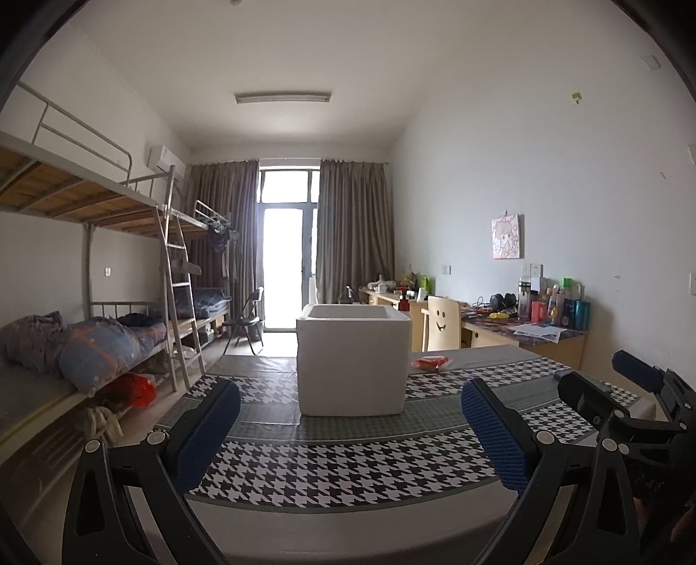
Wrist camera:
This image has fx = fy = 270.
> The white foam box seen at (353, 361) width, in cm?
17.1 centimeters.
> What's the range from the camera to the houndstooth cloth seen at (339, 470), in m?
0.277 meters.
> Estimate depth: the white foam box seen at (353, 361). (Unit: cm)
39.6 centimeters.
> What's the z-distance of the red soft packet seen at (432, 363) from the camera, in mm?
610 millimeters.
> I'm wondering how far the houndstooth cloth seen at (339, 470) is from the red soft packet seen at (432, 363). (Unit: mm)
396 millimeters.
